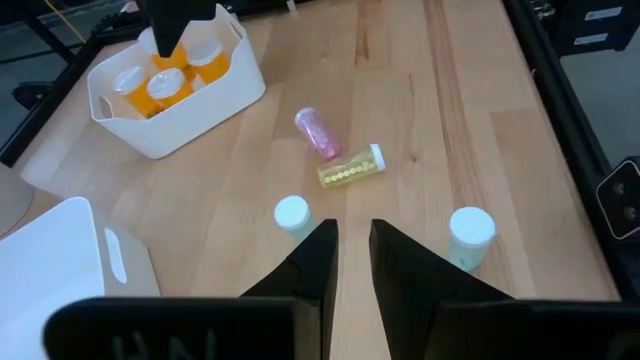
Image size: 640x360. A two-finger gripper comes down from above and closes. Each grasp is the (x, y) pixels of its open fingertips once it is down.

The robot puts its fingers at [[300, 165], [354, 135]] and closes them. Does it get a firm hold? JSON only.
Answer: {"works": true}

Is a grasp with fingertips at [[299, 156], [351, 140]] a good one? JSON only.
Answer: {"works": true}

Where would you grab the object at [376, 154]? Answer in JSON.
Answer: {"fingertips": [[307, 160], [349, 142]]}

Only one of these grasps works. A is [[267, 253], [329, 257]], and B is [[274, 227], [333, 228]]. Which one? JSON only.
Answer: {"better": "B", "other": "slips"}

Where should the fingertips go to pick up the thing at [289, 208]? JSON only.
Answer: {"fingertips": [[277, 245], [326, 212]]}

